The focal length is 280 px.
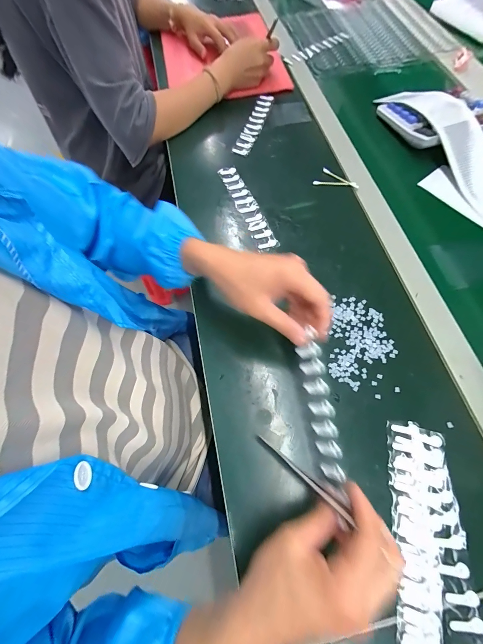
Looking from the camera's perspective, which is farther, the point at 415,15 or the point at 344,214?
the point at 415,15

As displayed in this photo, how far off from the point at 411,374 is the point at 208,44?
0.863 meters

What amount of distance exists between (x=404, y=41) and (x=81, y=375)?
1.050 metres

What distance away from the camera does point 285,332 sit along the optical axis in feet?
0.980

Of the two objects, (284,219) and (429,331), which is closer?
(429,331)

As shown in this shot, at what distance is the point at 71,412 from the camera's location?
0.228 m

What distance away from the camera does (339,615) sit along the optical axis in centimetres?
18.7

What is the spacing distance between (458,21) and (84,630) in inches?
58.48

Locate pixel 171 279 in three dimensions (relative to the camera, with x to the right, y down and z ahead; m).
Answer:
(-0.086, -0.053, 0.346)

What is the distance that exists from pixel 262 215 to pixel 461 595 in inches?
19.64

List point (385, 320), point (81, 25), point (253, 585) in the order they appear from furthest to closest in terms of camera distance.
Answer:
point (81, 25), point (385, 320), point (253, 585)

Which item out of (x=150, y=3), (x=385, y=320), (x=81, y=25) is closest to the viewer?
(x=385, y=320)

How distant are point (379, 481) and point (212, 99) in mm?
718

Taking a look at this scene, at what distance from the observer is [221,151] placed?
1.790 feet

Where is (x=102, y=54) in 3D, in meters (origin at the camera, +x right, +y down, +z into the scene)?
(-0.223, -0.430, 0.450)

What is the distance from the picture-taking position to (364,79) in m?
0.691

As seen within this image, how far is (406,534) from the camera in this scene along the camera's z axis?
0.277 meters

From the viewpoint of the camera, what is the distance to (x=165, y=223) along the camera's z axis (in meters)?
0.323

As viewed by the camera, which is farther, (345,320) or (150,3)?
(150,3)

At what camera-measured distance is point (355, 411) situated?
0.333m

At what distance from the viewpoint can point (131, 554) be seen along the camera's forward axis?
41.5cm

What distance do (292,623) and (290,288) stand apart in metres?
0.263

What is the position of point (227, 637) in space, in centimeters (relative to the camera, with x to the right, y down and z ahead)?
(-1.1, 23.8, 21.0)
